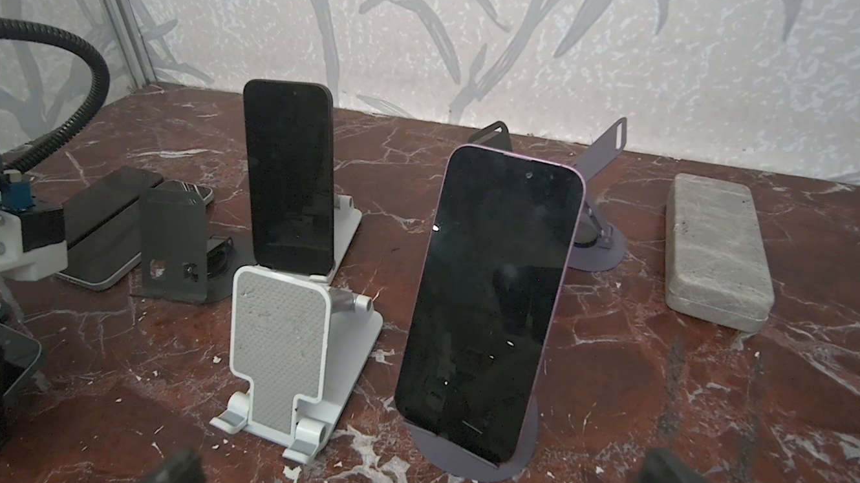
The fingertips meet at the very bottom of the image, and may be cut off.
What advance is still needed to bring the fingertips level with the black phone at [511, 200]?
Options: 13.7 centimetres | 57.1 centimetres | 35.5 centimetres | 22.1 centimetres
13.7 centimetres

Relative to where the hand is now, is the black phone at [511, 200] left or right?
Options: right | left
right

